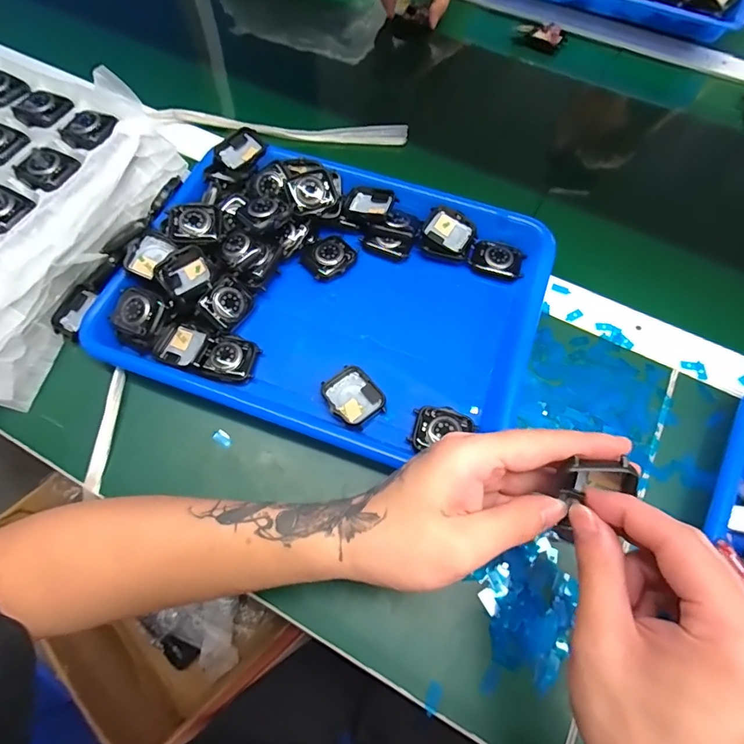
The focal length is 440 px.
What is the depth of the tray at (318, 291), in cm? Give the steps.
Opposite edges: (140, 237), (527, 366)
True size ~ 34.3 cm
Size in pixels = sqrt((527 - 140)**2 + (366 - 237)**2) = 408 px
Depth = focal length * true size / size in pixels = 440 * 34.3 / 408 = 37.0 cm
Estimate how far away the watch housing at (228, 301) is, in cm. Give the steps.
Opposite edges: (244, 286), (208, 322)
True size ~ 4.1 cm
Size in pixels = sqrt((244 - 208)**2 + (322 - 286)**2) = 51 px
Depth = focal length * true size / size in pixels = 440 * 4.1 / 51 = 35.4 cm
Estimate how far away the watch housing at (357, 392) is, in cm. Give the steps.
Opposite edges: (341, 370), (374, 416)
True size ~ 4.4 cm
Size in pixels = sqrt((374 - 341)**2 + (416 - 370)**2) = 57 px
Depth = focal length * true size / size in pixels = 440 * 4.4 / 57 = 34.0 cm
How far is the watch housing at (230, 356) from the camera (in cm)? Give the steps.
Opposite edges: (199, 353), (252, 373)
True size ~ 4.4 cm
Size in pixels = sqrt((252 - 199)**2 + (373 - 353)**2) = 57 px
Depth = focal length * true size / size in pixels = 440 * 4.4 / 57 = 34.0 cm
